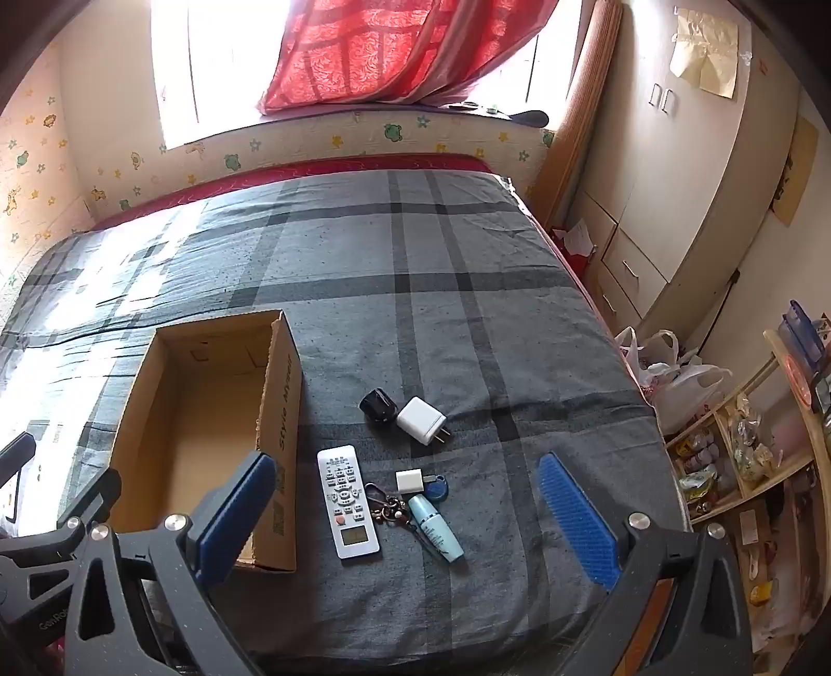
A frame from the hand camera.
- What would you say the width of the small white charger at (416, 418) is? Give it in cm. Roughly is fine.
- About 4 cm
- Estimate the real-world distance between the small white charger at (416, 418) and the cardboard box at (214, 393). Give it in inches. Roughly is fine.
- About 12 in
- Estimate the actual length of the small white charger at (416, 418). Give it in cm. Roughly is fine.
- About 7 cm
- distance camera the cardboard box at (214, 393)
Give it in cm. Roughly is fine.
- About 42 cm
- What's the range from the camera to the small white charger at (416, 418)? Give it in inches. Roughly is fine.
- About 15 in
